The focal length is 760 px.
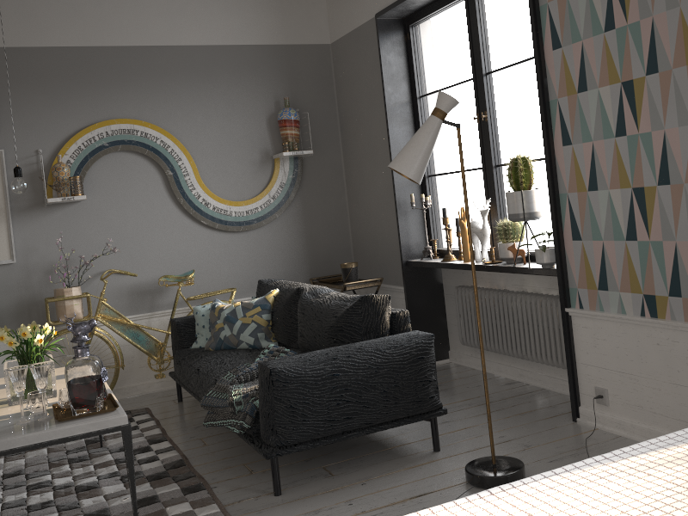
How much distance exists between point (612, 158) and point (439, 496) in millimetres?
1725

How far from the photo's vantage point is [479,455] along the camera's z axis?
12.1 ft

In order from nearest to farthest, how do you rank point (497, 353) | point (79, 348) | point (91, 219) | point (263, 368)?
1. point (79, 348)
2. point (263, 368)
3. point (497, 353)
4. point (91, 219)

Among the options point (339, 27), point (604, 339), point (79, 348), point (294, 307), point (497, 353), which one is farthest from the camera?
point (339, 27)

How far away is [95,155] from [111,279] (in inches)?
36.4

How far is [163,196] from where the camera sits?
5.87 meters

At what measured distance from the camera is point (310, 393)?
3.43 m

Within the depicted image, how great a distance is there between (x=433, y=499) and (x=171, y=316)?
3030mm

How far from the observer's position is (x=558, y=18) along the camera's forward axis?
3.73 metres

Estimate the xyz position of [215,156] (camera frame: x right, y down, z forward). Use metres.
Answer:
(-1.02, -0.81, 6.01)

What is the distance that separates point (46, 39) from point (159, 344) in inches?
92.9

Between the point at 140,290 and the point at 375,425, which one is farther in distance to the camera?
the point at 140,290

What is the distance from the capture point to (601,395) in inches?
150

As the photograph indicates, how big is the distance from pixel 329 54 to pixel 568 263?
10.7 ft

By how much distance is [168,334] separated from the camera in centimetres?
571

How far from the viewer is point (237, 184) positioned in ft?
20.0

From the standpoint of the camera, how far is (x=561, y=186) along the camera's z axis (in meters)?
3.90

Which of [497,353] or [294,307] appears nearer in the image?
[294,307]

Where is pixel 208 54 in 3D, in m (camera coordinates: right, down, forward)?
(-1.07, -1.61, 5.97)

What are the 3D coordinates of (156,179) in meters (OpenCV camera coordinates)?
(-1.44, -0.60, 5.84)

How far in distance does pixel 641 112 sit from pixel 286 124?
3293 millimetres

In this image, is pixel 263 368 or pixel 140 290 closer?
pixel 263 368

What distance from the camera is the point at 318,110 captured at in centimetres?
635
